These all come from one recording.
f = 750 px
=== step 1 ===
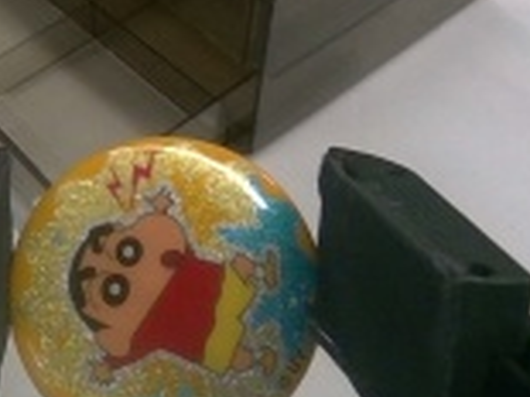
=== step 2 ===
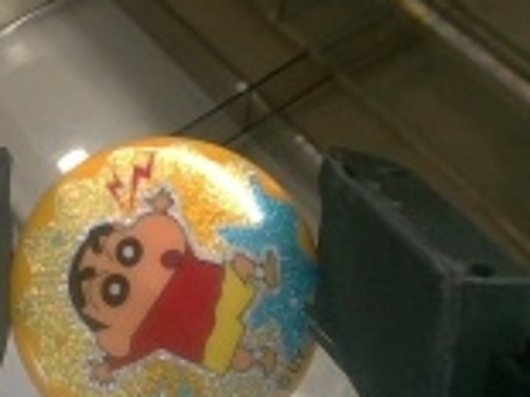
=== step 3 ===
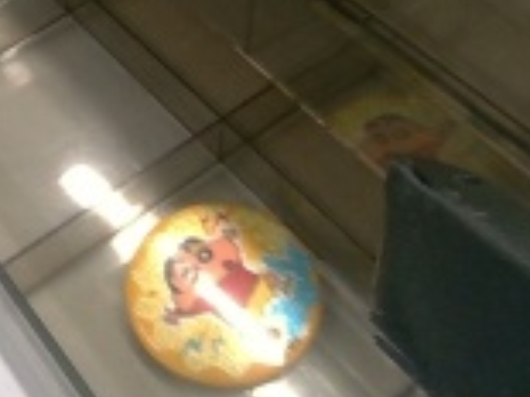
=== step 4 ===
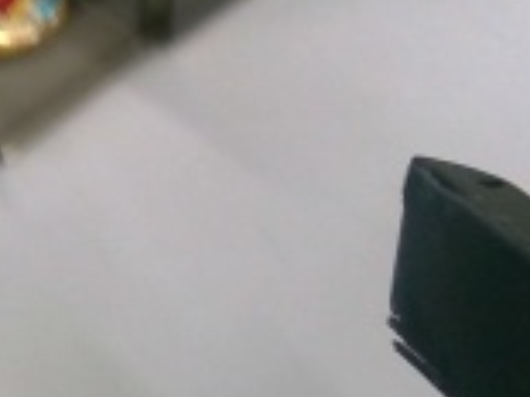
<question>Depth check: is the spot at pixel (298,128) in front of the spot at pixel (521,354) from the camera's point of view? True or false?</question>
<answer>false</answer>
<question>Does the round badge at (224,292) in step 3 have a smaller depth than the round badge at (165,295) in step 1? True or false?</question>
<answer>false</answer>
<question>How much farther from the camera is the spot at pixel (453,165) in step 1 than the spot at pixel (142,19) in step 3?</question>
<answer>58 mm</answer>
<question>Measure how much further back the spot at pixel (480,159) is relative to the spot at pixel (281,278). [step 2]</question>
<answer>approx. 51 mm</answer>
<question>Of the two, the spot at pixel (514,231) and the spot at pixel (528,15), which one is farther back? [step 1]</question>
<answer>the spot at pixel (528,15)</answer>
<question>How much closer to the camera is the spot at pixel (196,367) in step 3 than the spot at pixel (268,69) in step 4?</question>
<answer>72 mm</answer>
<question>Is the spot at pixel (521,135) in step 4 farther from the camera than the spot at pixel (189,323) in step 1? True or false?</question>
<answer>true</answer>
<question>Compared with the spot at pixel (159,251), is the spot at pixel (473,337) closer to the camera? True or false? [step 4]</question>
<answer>true</answer>
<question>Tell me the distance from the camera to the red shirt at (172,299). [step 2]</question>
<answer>approx. 83 mm</answer>
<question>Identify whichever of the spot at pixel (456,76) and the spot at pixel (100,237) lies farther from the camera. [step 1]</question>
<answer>the spot at pixel (456,76)</answer>
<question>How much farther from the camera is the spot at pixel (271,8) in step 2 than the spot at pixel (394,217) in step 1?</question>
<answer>80 mm</answer>
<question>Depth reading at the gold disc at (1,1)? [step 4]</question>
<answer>approx. 233 mm</answer>
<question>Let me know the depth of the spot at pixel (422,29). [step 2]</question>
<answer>approx. 134 mm</answer>
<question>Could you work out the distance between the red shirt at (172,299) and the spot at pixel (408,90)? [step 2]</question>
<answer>approx. 77 mm</answer>
